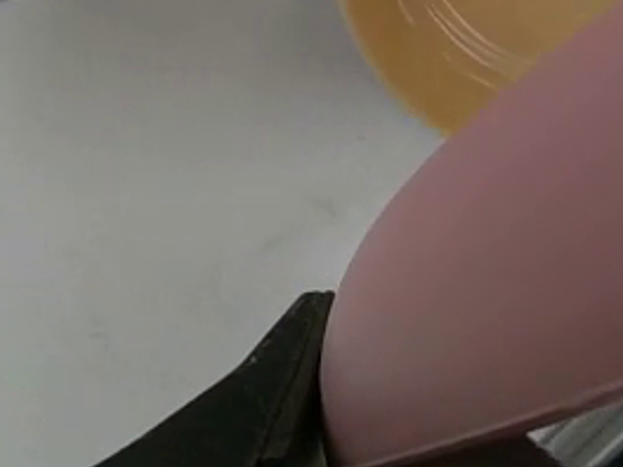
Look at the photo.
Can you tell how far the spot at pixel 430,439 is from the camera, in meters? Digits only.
0.086

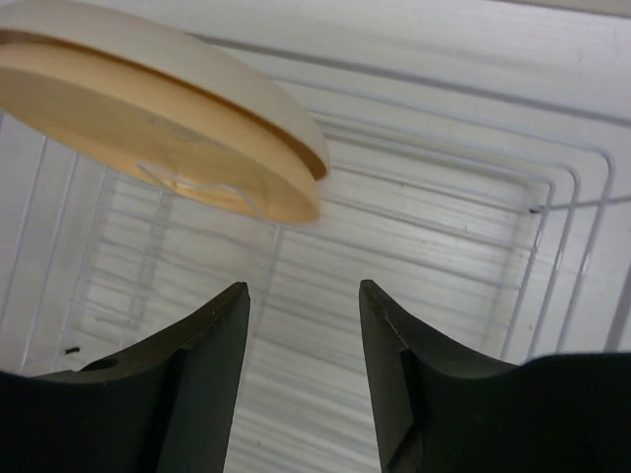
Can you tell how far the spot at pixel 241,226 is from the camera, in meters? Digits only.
0.342

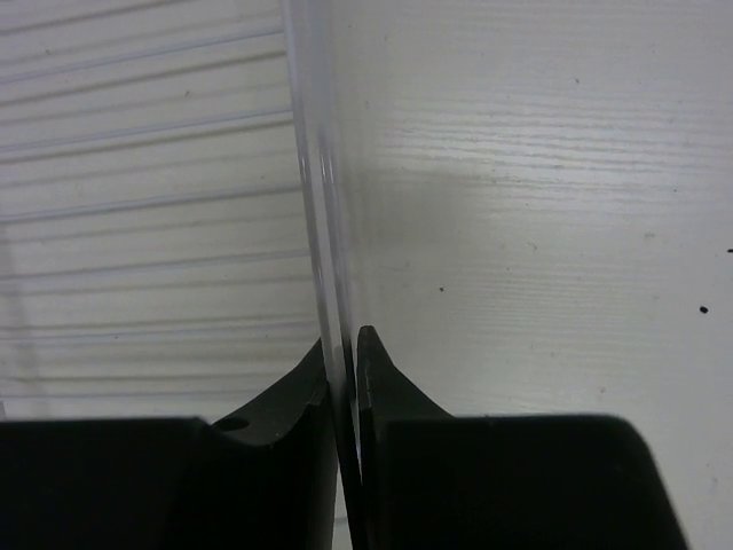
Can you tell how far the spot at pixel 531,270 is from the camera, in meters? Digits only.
0.200

